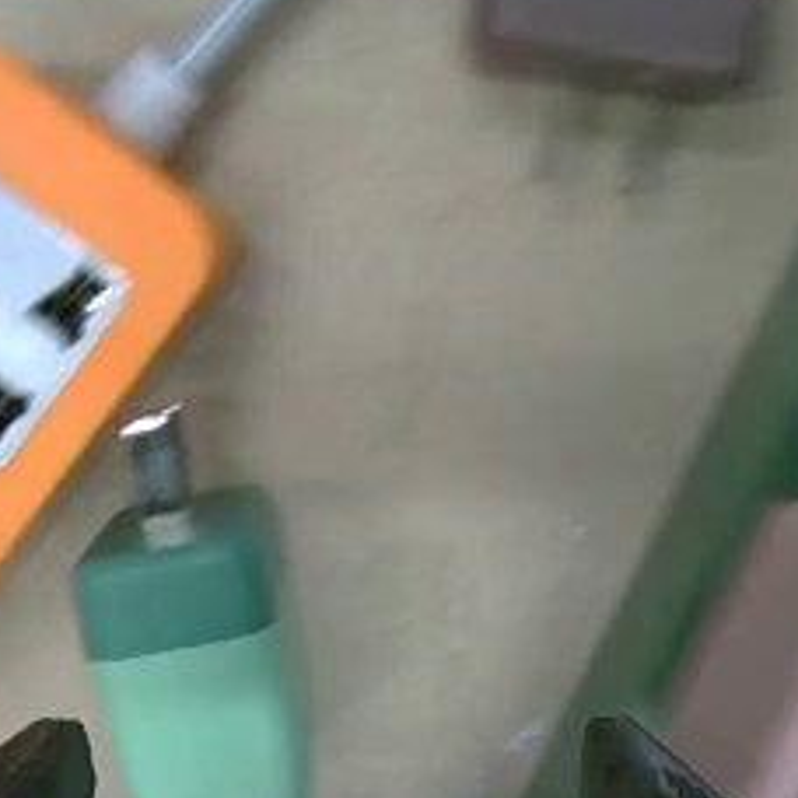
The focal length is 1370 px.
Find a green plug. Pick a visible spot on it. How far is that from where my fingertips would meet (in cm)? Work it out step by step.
Where the fingertips would meet: at (334, 748), depth ≈ 14.8 cm
Green plug: at (176, 586), depth ≈ 18.5 cm
Ahead = object depth − fingertip depth = 18.5 − 14.8 = 3.7 cm
Right of the fingertips ≈ -2.3 cm
Down from the fingertips ≈ -1.6 cm
Straight-line distance = √(ahead² + right² + down²) = √(3.7² + (-2.3)² + (-1.6)²) = 4.6 cm
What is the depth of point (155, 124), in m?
0.197
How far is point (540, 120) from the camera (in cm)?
21.5
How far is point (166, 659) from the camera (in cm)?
18.7
